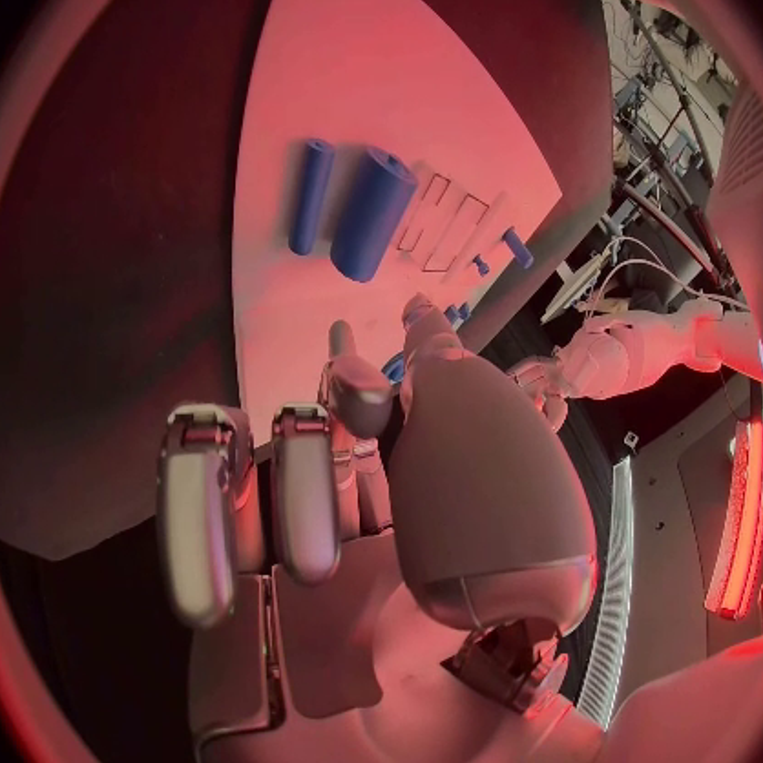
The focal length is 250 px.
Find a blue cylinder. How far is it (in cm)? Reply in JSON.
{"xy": [384, 188], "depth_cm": 10.9}
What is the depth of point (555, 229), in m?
0.364
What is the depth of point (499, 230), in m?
0.250
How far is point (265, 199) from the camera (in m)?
0.101
